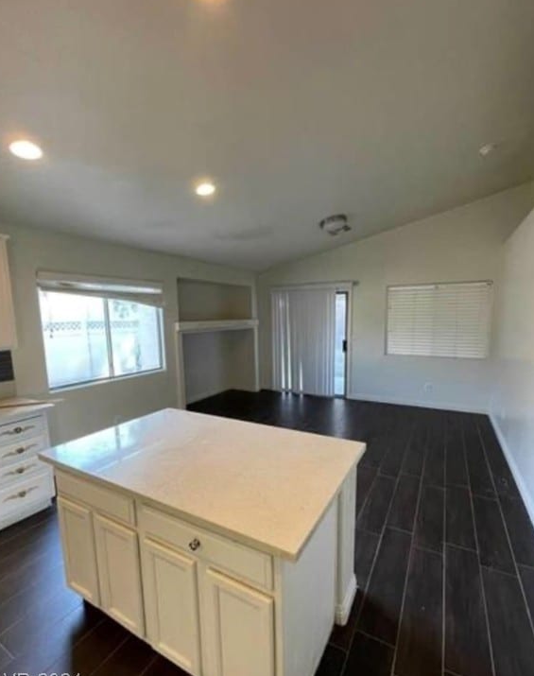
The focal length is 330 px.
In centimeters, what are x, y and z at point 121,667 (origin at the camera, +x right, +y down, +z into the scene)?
(-64, 145, 143)

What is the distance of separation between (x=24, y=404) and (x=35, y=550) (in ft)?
3.44

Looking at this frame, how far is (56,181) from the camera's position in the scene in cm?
227

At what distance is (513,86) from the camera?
201cm

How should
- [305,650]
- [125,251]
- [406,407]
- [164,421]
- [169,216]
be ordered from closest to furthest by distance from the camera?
[305,650], [164,421], [169,216], [125,251], [406,407]

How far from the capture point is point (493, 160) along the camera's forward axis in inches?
122

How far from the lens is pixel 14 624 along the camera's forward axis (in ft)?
5.42

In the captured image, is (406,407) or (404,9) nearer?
(404,9)

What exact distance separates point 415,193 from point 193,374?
4.30 meters

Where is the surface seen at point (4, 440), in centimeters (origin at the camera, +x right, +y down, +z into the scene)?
(-185, 72, 233)

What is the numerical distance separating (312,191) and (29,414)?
300cm

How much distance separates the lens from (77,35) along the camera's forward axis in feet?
4.21

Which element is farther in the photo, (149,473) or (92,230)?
(92,230)

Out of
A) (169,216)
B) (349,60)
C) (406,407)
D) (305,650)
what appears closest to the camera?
(305,650)

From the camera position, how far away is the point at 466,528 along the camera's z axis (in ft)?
7.43

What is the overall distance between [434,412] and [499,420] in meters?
0.92

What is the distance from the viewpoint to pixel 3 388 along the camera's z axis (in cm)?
274

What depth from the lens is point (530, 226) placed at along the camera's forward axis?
2.81 meters

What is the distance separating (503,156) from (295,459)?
11.4ft

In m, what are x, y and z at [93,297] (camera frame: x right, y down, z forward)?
(-1.83, -0.43, 3.49)

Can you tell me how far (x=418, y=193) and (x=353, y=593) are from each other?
3755 millimetres

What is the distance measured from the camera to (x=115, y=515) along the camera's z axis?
139 cm
